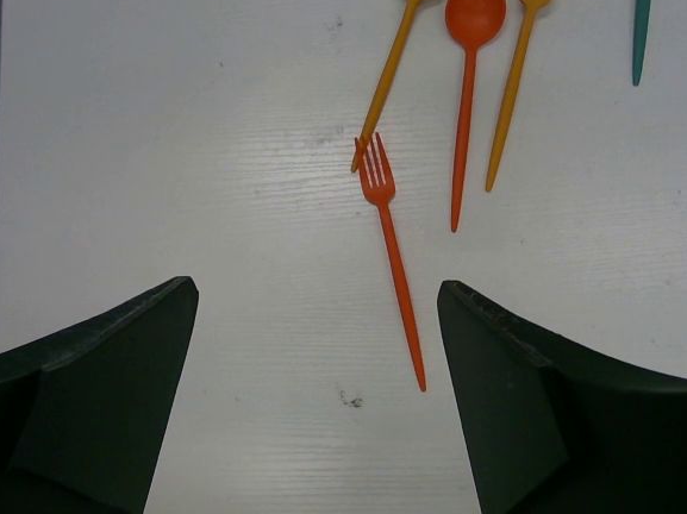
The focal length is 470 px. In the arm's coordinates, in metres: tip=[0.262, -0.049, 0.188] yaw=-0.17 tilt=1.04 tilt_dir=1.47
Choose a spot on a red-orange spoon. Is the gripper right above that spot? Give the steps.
Red-orange spoon: at (476, 7)
Where the gripper would land: (355, 298)
Offset right in the picture ≈ 0.086 m
Offset up in the picture ≈ 0.198 m
Picture right, in the arm's axes = (cos(yaw), sin(yaw)) = (cos(-0.17), sin(-0.17)) = (0.986, -0.169)
Picture up, in the arm's axes = (-sin(yaw), cos(yaw)) = (0.169, 0.986)
Move = offset right · picture right + offset up · picture up = 0.086 · (0.986, -0.169) + 0.198 · (0.169, 0.986) = (0.118, 0.181) m
Goal = tip + move = (0.262, -0.049) + (0.118, 0.181) = (0.380, 0.132) m
Distance to move = √(0.118² + 0.181²) = 0.216 m
Lined up (within 0.02 m)? 0.216 ≥ 0.02, so no
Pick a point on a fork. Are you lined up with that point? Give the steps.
Fork: at (376, 177)
Where the gripper would land: (355, 298)
Offset right in the picture ≈ 0.015 m
Offset up in the picture ≈ 0.083 m
Picture right, in the arm's axes = (cos(yaw), sin(yaw)) = (cos(-0.17), sin(-0.17)) = (0.986, -0.169)
Picture up, in the arm's axes = (-sin(yaw), cos(yaw)) = (0.169, 0.986)
Move = offset right · picture right + offset up · picture up = 0.015 · (0.986, -0.169) + 0.083 · (0.169, 0.986) = (0.029, 0.079) m
Goal = tip + move = (0.262, -0.049) + (0.029, 0.079) = (0.291, 0.030) m
Distance to move = √(0.029² + 0.079²) = 0.084 m
Lined up (within 0.02 m)? 0.084 ≥ 0.02, so no
